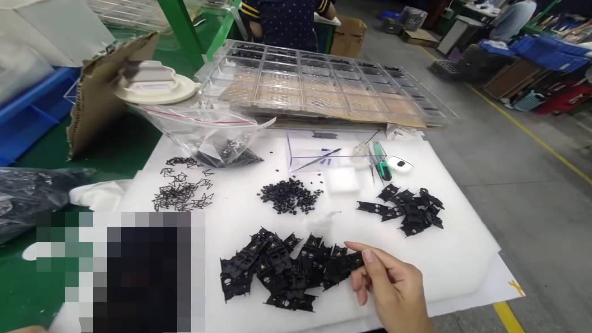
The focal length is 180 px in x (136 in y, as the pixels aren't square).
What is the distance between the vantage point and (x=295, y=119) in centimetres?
42.6

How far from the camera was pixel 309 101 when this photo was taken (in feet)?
1.23

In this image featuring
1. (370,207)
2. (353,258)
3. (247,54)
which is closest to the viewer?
(353,258)

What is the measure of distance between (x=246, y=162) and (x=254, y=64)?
0.37 m

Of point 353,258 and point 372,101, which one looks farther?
point 372,101

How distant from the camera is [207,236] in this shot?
0.26 m

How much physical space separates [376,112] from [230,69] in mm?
356

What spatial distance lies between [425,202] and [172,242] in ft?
1.22

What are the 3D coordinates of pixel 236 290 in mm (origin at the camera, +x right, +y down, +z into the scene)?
(-66, 186, 206)

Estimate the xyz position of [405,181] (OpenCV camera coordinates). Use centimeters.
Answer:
(21.6, 4.0, 32.2)

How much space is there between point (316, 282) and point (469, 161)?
1.85 metres

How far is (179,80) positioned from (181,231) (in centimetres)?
26.2

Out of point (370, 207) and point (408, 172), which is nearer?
point (370, 207)

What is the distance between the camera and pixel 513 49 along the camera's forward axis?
5.690 feet

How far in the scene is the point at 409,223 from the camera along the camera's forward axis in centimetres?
26.1

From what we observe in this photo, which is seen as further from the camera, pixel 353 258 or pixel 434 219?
pixel 434 219

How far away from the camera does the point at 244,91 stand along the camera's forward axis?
1.251 feet

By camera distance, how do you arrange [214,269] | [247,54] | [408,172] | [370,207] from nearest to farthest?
[214,269]
[370,207]
[408,172]
[247,54]

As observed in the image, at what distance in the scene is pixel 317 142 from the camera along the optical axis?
1.275ft

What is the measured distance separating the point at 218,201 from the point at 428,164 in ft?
1.37

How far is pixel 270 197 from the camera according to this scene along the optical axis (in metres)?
0.29

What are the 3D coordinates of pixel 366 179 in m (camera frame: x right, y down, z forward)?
(0.136, 0.033, 0.327)

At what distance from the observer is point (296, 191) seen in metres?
0.30
